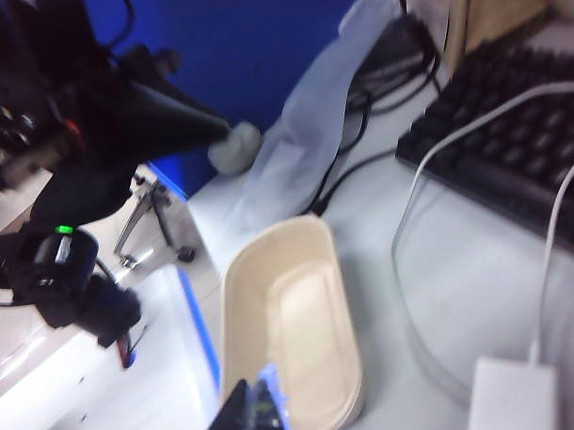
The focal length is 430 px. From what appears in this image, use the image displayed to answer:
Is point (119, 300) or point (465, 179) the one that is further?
point (119, 300)

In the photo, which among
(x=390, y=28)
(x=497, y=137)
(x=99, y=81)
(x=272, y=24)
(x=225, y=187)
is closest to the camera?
(x=99, y=81)

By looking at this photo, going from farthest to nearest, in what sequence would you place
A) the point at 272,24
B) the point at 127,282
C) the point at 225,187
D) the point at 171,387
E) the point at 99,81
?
1. the point at 127,282
2. the point at 225,187
3. the point at 272,24
4. the point at 171,387
5. the point at 99,81

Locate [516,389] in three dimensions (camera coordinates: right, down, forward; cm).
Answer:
(12.5, 9.5, 23.4)

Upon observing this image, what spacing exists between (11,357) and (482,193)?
8.030 feet

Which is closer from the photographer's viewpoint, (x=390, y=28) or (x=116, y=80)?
(x=116, y=80)

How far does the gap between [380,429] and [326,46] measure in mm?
467

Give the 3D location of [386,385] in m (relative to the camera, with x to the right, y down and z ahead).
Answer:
(0.071, 0.122, 0.307)

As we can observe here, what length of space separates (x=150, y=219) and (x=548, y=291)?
2.10 m

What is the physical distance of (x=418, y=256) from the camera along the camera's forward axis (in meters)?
0.35

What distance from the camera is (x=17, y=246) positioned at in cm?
42.4

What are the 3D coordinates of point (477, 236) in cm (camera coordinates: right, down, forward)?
(14.9, 1.7, 33.5)

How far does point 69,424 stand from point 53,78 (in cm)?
37.6

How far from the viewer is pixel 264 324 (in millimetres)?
392

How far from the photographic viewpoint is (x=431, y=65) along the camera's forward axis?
482 mm

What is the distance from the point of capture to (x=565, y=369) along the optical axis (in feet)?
0.84

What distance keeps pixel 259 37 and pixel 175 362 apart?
38.4 cm

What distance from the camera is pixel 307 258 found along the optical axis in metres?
0.40

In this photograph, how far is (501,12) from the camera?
391 millimetres

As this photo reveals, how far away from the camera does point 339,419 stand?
0.27 meters

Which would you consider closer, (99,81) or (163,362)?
(99,81)

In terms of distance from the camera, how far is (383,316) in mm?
339

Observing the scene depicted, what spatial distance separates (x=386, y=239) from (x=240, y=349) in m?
0.16
